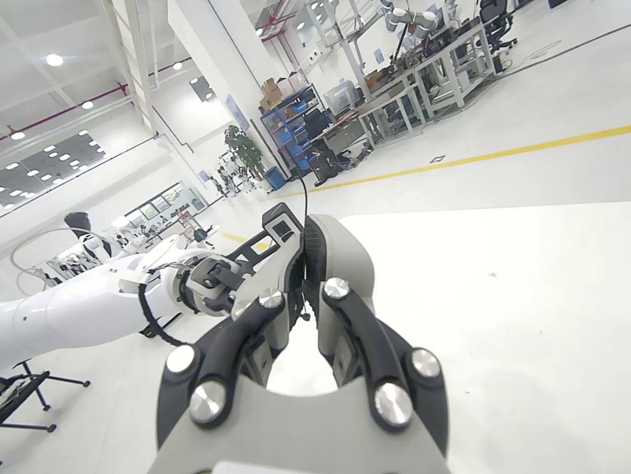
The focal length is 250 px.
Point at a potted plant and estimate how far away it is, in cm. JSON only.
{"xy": [241, 146], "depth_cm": 536.3}
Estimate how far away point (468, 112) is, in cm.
305.6
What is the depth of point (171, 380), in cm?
6.5
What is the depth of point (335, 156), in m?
4.05
